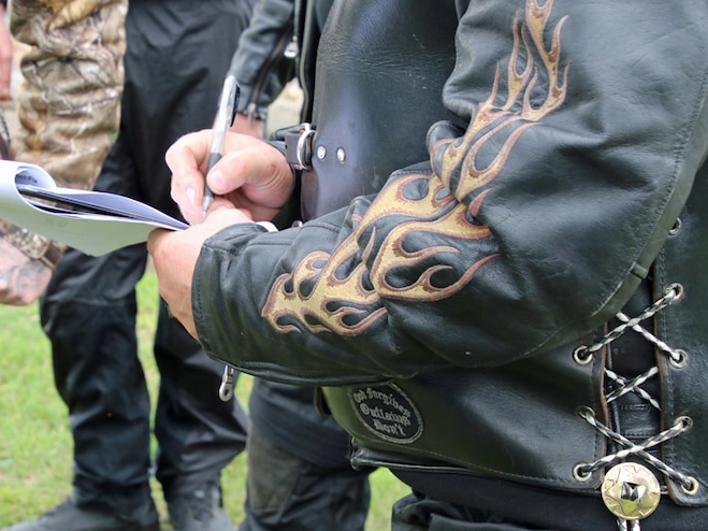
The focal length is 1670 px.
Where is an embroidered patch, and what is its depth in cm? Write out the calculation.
Position in the image: (387, 412)
Edge pixels: (351, 389), (421, 433)
Size in the image = √((421 - 351)² + (433 - 389)²) = 83 px
Physical size ≈ 7.0 cm
Distance = focal length × physical size / size in the image = 1670 × 7.0 / 83 = 140.8 cm
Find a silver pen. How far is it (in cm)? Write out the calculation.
Position in the image: (220, 131)
Edge pixels: (203, 214), (233, 76)
Size in the image = √((233 - 203)² + (214 - 76)²) = 141 px
Physical size ≈ 13.0 cm
Distance = focal length × physical size / size in the image = 1670 × 13.0 / 141 = 154.0 cm
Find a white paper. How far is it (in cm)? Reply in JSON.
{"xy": [14, 205], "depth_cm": 143.2}
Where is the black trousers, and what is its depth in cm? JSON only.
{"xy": [105, 284], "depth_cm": 253.3}
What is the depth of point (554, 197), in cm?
118.7
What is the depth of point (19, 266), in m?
1.909
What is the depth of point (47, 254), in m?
1.956
